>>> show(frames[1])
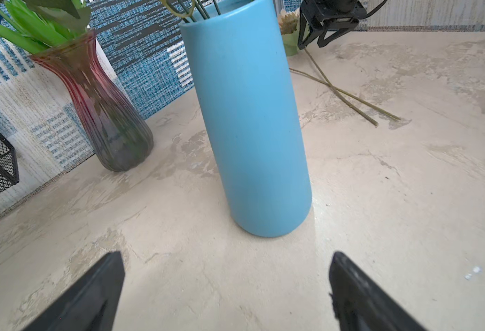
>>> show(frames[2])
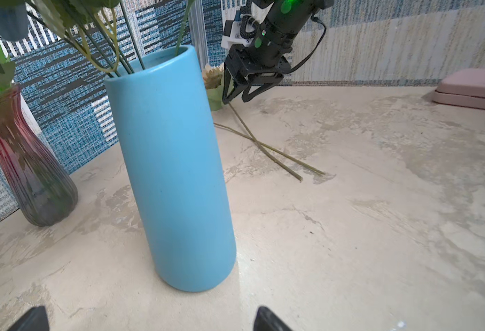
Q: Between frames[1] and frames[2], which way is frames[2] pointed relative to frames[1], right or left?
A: Right.
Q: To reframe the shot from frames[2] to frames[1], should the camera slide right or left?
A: Left.
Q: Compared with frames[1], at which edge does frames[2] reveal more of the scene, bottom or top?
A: Top.
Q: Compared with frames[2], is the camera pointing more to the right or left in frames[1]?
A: Left.
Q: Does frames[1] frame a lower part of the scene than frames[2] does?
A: Yes.
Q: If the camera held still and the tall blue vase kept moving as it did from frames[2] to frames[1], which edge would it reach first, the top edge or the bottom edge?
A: The top edge.
